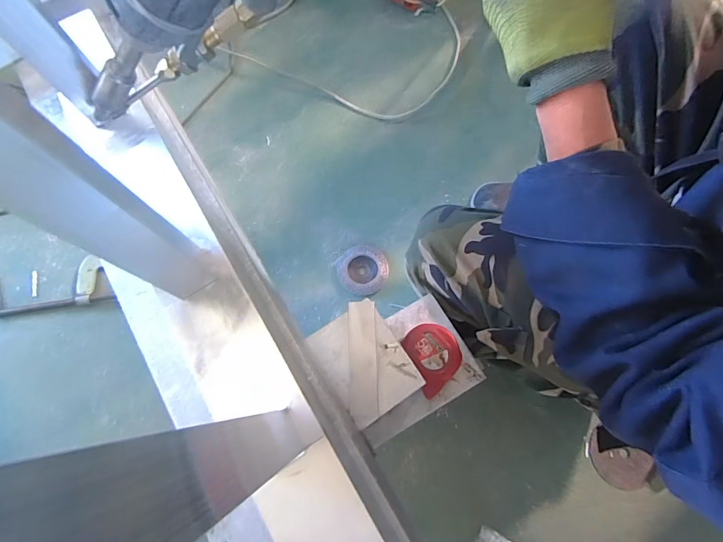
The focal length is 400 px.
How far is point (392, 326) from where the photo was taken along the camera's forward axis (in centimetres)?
48.2

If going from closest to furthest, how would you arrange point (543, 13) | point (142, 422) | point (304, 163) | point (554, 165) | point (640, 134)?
point (543, 13) → point (554, 165) → point (640, 134) → point (142, 422) → point (304, 163)

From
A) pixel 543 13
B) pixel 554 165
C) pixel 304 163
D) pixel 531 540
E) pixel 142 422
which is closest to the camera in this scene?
pixel 543 13

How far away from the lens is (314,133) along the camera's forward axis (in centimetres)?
83.3

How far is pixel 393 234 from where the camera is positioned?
2.497 ft

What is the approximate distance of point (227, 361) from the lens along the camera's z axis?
0.772 feet

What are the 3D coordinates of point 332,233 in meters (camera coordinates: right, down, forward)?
(-0.055, -0.070, 0.764)

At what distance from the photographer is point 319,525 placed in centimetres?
20.8

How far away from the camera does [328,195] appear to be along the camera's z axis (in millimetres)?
789

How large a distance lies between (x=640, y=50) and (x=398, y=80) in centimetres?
56.6

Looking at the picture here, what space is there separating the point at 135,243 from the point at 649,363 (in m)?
0.314

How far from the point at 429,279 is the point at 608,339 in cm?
24.1

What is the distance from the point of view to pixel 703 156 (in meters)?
0.387

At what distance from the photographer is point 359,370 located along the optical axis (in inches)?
14.14

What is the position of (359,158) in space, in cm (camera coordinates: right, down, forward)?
(-0.3, -22.7, 81.1)

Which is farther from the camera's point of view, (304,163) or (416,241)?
(304,163)

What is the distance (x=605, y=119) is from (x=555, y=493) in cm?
59.0

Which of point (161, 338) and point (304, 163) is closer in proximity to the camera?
point (161, 338)

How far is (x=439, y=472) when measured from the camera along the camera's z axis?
63.7 centimetres

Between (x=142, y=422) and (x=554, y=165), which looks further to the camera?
(x=142, y=422)

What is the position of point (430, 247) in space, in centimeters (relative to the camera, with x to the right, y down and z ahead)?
(8.5, -2.9, 49.6)

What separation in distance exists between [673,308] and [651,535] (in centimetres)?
55.6

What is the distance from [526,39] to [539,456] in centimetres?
61.4
